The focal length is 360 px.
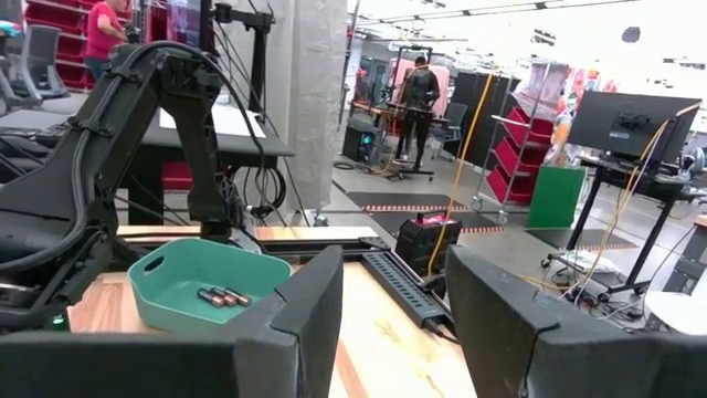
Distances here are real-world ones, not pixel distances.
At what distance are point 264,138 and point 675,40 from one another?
4.926 meters

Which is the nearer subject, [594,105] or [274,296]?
[274,296]

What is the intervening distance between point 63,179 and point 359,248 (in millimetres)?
617

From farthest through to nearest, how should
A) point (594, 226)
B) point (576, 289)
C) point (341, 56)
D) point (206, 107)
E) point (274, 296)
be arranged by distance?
point (594, 226)
point (576, 289)
point (341, 56)
point (206, 107)
point (274, 296)

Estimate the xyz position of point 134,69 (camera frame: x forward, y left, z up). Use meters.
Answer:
(0.326, 0.206, 0.121)

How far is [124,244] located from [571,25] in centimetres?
530.5

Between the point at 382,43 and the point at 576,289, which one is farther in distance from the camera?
the point at 382,43

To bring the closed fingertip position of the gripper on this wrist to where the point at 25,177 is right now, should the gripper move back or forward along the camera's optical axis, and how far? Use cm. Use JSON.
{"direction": "forward", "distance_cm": 14.7}

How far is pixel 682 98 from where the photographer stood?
7.193 ft

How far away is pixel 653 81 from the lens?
3.996 metres

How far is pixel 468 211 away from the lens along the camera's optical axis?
3951 millimetres

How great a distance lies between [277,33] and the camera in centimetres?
201.9

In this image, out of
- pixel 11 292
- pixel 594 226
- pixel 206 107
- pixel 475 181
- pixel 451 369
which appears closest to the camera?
pixel 11 292

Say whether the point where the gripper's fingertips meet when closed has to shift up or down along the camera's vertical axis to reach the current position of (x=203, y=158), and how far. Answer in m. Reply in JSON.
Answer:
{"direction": "up", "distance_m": 0.081}

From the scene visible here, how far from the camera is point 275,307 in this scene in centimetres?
6.7

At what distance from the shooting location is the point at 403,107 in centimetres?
462.2

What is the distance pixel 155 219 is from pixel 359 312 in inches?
24.69

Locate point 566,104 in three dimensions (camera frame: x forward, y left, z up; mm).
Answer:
(3419, -1993, 929)

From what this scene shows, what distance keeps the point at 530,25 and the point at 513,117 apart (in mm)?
1849

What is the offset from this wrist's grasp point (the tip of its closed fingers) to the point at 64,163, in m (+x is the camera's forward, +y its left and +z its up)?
(0.159, 0.233, 0.047)

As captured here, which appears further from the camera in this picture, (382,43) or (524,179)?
(382,43)

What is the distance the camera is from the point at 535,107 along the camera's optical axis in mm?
3441

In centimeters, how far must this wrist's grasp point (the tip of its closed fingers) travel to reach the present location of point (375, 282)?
63.1

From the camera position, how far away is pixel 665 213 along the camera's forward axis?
246.8 centimetres

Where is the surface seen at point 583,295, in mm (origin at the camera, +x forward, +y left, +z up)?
(2577, -1632, -683)

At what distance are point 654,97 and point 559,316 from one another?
3.027 meters

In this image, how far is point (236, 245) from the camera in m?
0.673
